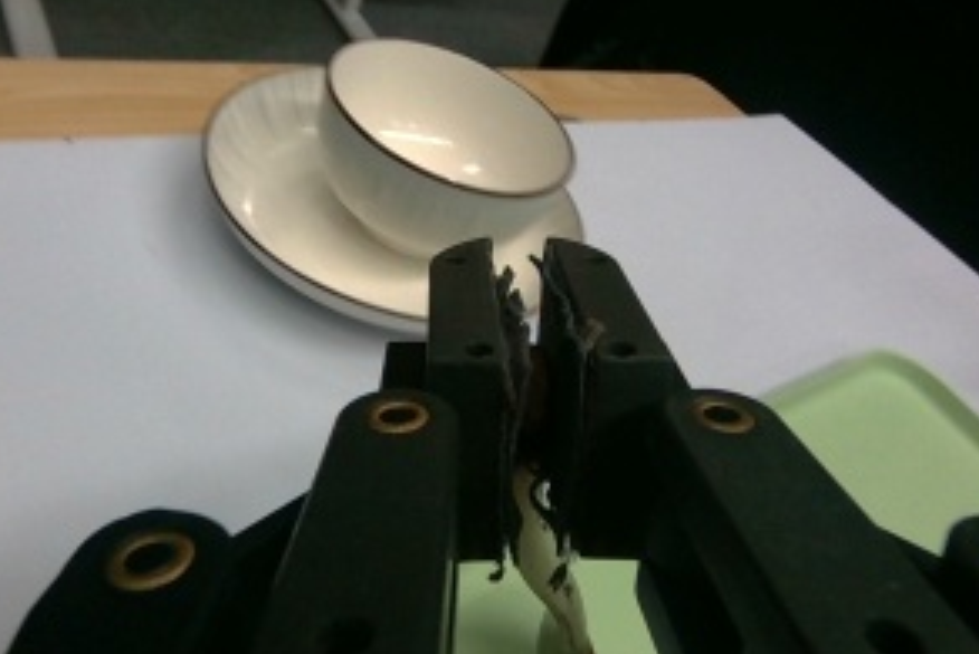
**Would the cup go between two walls 8 cm apart? Write 1 for yes and 0 for no.**
0

**Along the viewing direction, how far away is the cup? Answer in centimetres. Reply in plain English.**
Maybe 36 cm.

